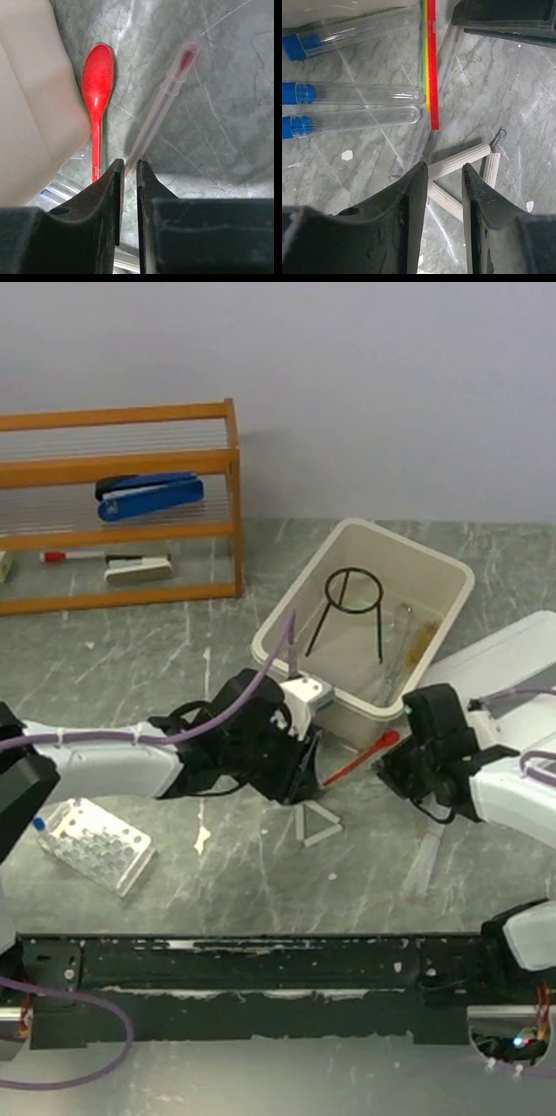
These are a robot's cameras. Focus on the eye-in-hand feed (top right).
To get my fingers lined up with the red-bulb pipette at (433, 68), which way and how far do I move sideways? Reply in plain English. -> Just about 0.009 m left.
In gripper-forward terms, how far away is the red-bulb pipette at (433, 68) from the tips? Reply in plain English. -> Still 0.065 m.
